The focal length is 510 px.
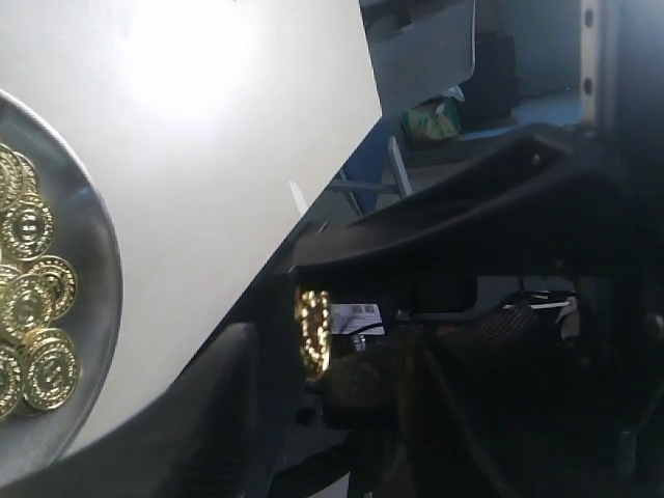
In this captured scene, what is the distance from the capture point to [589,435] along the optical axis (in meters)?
0.131

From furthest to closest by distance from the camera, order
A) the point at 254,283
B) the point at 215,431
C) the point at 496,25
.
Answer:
the point at 496,25, the point at 254,283, the point at 215,431

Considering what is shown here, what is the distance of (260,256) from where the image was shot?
0.470 m

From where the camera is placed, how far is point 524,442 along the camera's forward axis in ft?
0.238

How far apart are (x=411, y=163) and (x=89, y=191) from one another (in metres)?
3.167

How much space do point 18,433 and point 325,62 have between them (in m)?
0.527

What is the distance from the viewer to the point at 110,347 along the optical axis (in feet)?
0.971

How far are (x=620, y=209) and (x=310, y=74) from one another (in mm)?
530

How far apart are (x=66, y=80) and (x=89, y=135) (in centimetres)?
3.2

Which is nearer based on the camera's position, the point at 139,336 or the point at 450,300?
the point at 139,336

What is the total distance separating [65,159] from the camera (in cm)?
27.5

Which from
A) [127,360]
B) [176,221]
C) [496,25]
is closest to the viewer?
[127,360]

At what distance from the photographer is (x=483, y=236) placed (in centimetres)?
12.3

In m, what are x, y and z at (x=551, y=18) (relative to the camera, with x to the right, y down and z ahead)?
(1.420, -1.332, 3.309)

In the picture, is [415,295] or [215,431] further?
[415,295]

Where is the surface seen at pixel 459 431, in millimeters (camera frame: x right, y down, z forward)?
(19, 30, 76)

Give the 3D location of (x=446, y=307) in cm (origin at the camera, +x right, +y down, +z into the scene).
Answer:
(10.0, 7.0, 43.9)

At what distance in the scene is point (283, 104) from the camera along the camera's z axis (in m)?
0.537

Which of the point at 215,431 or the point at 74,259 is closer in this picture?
the point at 215,431

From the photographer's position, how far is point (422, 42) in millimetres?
1369

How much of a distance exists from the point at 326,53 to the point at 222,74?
0.252 m

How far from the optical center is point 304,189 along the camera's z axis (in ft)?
1.860
